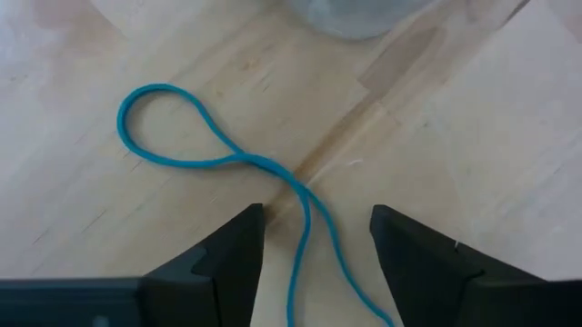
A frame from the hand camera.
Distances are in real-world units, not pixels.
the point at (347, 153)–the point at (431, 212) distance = 0.04 meters.
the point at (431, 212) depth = 0.10 meters.
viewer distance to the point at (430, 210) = 0.10 meters.
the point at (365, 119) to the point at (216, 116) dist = 0.05 meters.
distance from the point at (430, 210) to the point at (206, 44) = 0.10 meters.
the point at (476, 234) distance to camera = 0.11 meters.
